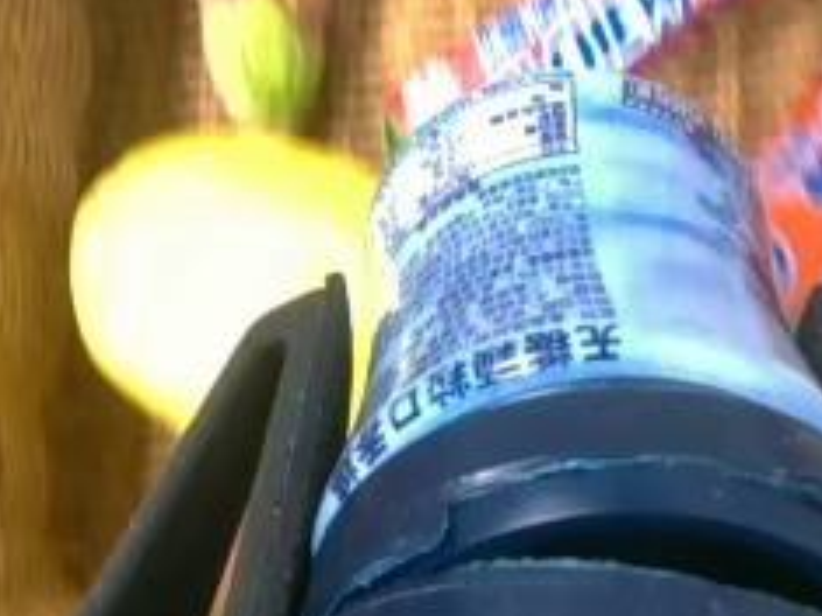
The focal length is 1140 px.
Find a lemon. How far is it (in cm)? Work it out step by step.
Position in the image: (225, 215)
Edge pixels: (85, 334), (356, 160)
Apparent size = sqrt((356 - 85)^2 + (334 - 160)^2) = 322 px
Physical size: about 6.0 cm
Depth = focal length * physical size / apparent size = 1140 * 6.0 / 322 = 21.2 cm
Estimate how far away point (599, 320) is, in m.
0.086
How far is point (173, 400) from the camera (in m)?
0.207
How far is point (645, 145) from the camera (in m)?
0.111
